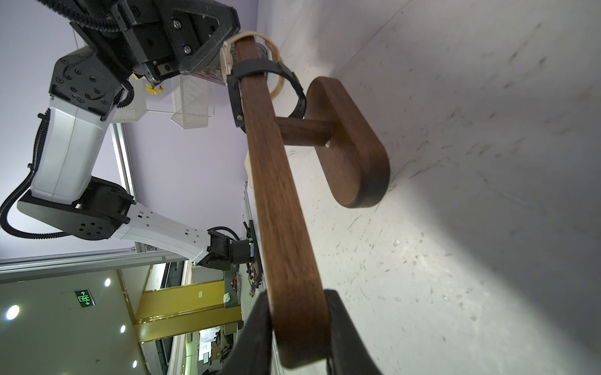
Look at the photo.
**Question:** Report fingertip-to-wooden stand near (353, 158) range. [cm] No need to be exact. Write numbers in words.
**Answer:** Nine centimetres

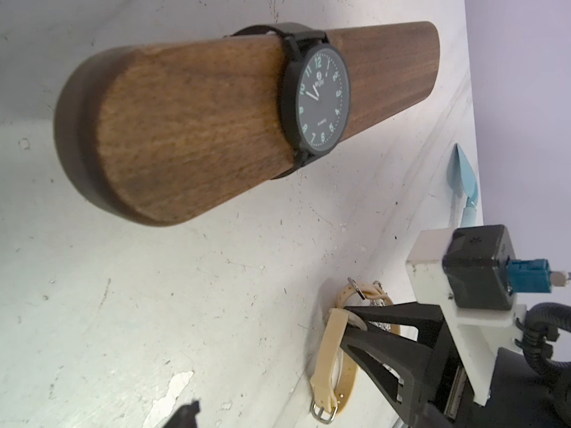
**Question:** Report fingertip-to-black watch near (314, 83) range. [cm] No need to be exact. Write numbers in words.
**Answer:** Eleven centimetres

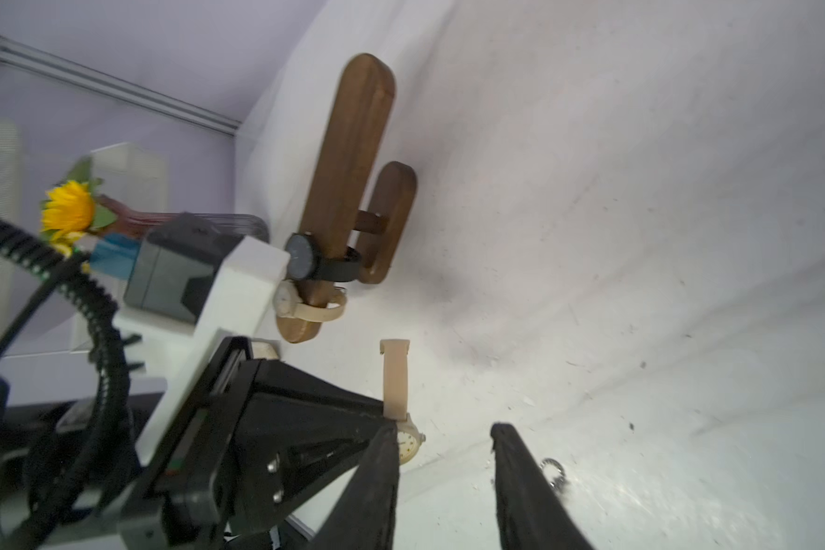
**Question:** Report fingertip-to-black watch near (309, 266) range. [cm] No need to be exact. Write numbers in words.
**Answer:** Twenty-two centimetres

